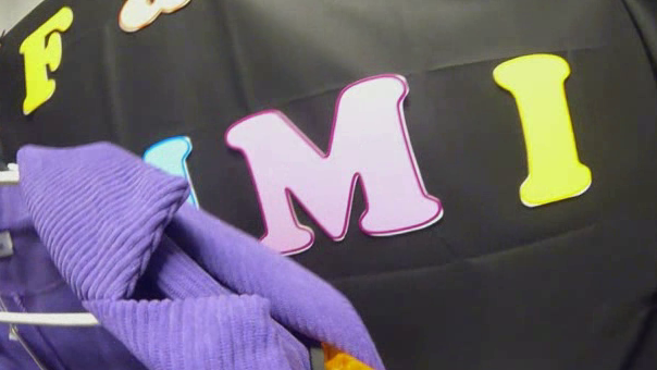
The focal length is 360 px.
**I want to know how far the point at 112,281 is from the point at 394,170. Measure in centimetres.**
Approximately 49.8 cm.

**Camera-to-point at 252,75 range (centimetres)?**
Approximately 60.3 cm.

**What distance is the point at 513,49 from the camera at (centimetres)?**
Approximately 50.3 cm.

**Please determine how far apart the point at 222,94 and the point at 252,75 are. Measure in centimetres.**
Approximately 7.2 cm.

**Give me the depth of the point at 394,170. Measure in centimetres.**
Approximately 55.4 cm.

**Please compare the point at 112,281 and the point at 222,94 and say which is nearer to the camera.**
The point at 112,281.

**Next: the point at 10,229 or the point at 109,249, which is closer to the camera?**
The point at 109,249.

